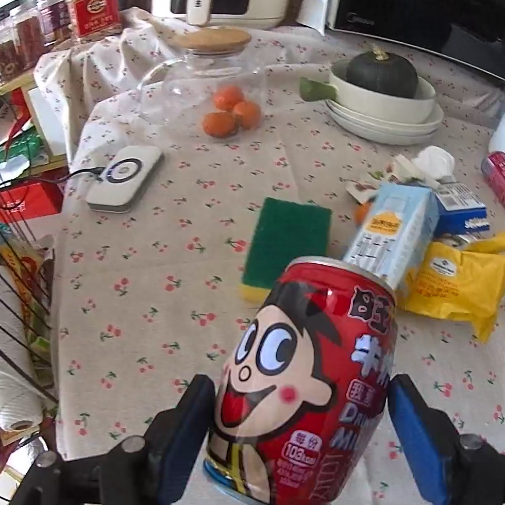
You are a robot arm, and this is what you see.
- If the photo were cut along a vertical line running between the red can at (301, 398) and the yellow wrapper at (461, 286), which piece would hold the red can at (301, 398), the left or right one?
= left
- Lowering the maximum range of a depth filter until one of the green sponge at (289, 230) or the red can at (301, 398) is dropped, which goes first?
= the green sponge
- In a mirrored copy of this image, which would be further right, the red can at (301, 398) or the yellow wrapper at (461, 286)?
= the red can
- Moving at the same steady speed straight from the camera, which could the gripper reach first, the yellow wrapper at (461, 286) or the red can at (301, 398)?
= the red can
